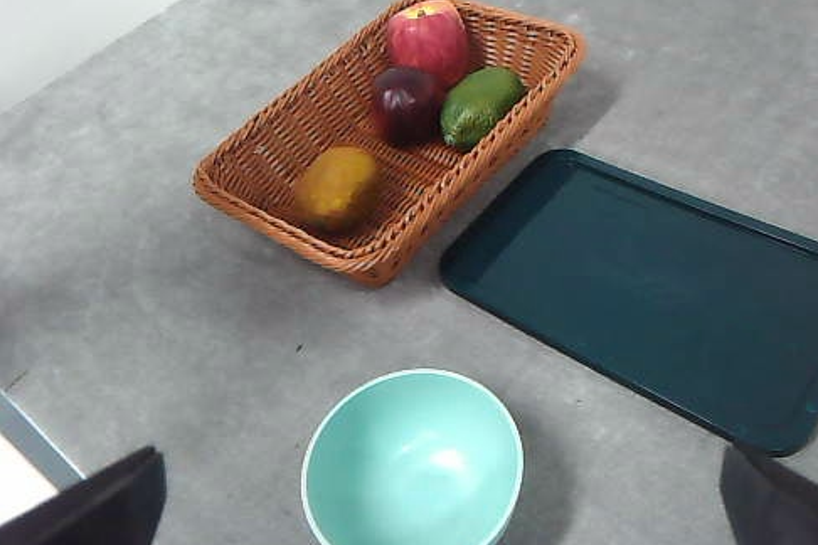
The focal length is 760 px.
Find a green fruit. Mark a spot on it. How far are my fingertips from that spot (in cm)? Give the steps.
Where the fingertips would meet: at (448, 469), depth ≈ 12.3 cm
Green fruit: at (482, 105), depth ≈ 57.6 cm
Ahead = object depth − fingertip depth = 57.6 − 12.3 = 45.3 cm
Right of the fingertips ≈ 2.9 cm
Down from the fingertips ≈ -16.8 cm
Straight-line distance = √(ahead² + right² + down²) = √(45.3² + 2.9² + (-16.8)²) = 48.4 cm
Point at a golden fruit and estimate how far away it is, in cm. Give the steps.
Pixel: (337, 187)
Edge pixels: (295, 188), (379, 188)
Size in pixels = 379 − 295 = 84 px
Real size ≈ 6.4 cm
Distance from the camera = focal length × real size ÷ size in pixels = 760 × 6.4 ÷ 84 = 57.9 cm
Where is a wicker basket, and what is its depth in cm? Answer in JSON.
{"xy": [270, 155], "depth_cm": 60.7}
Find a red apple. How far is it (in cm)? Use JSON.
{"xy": [430, 41], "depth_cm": 61.8}
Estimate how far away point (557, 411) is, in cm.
47.0
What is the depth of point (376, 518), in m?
0.434
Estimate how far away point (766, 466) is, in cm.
11.1
